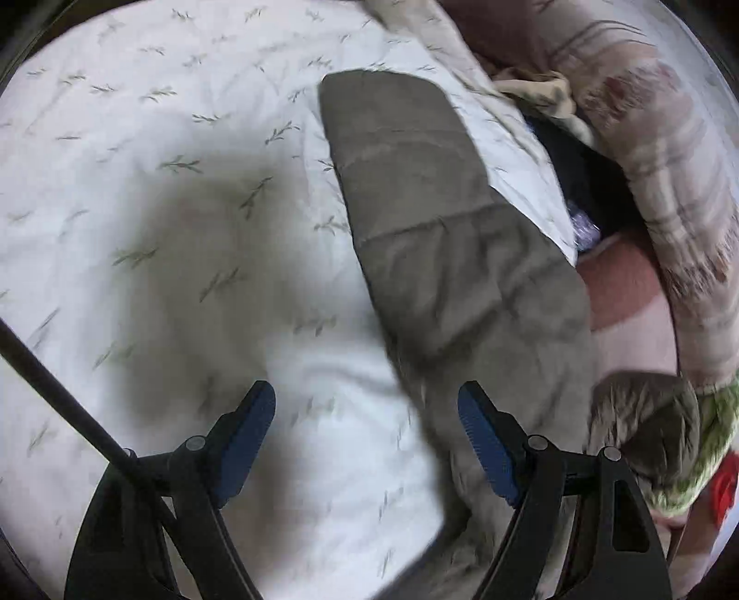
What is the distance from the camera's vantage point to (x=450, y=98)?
0.245 metres

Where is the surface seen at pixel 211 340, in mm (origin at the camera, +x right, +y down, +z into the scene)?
(-77, 16, 125)

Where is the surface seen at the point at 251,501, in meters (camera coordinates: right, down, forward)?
(-0.061, 0.102, 0.116)

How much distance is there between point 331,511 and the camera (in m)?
0.135

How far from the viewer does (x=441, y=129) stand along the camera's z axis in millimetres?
199

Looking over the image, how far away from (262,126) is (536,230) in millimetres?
222

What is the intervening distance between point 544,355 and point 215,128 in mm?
259

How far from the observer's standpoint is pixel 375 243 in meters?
0.173

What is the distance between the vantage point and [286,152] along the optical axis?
0.160m

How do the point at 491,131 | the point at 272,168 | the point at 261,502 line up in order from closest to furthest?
the point at 261,502 → the point at 272,168 → the point at 491,131

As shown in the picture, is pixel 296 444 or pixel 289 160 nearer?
pixel 296 444

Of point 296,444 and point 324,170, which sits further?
point 324,170

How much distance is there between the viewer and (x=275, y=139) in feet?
0.517

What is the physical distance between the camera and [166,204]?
0.119 meters

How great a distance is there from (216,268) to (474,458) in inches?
6.80

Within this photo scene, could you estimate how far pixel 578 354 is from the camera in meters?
0.165

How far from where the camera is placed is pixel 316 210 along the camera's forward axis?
16.6 centimetres

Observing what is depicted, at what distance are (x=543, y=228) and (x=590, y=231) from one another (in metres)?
0.169

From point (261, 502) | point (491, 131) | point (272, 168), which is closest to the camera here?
point (261, 502)

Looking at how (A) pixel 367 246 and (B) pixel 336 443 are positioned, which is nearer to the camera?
(B) pixel 336 443

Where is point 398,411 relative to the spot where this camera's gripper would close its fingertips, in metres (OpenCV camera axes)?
(0.019, 0.029, 0.038)

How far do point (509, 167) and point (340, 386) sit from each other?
0.297m

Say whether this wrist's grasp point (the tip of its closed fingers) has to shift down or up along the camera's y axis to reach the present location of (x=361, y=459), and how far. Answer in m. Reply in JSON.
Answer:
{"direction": "down", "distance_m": 0.054}

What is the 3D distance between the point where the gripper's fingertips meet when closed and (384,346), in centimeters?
4.5

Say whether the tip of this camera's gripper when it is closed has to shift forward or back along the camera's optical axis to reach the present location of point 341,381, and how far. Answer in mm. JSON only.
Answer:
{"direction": "forward", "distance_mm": 24}

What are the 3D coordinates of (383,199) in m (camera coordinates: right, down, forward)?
(0.010, -0.071, 0.175)

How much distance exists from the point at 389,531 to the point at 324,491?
64mm
